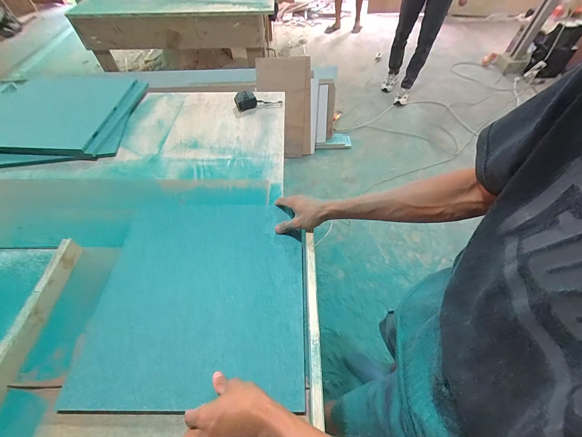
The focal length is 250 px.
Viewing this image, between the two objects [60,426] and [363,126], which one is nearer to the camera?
[60,426]

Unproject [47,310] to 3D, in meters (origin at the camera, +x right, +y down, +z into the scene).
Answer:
(-0.464, 0.175, 0.486)

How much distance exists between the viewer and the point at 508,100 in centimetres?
203.9

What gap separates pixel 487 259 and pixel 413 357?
0.210 meters

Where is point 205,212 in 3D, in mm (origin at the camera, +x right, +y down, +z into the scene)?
(-204, -14, 606)

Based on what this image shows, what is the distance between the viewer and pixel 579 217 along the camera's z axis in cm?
21.3

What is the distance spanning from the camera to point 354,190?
1.725 metres

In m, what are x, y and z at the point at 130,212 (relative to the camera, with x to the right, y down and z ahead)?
(-0.403, -0.015, 0.640)

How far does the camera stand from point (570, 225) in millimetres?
221

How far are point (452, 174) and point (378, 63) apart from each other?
2.556 m

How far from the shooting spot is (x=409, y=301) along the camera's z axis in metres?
0.489

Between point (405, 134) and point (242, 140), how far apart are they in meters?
1.607

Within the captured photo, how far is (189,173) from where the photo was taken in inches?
28.76

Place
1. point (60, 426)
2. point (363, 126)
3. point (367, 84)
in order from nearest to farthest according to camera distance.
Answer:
1. point (60, 426)
2. point (363, 126)
3. point (367, 84)

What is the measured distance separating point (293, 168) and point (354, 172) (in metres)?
0.430

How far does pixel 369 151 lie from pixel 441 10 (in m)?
0.987

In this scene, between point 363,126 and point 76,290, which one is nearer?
point 76,290

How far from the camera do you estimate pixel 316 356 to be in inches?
16.08

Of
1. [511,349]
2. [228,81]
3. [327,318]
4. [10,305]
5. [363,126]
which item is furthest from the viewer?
[363,126]

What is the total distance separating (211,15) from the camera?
150.9cm

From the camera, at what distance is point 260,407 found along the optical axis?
328 mm

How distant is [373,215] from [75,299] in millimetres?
609

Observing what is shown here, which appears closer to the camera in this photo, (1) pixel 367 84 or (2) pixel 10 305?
(2) pixel 10 305
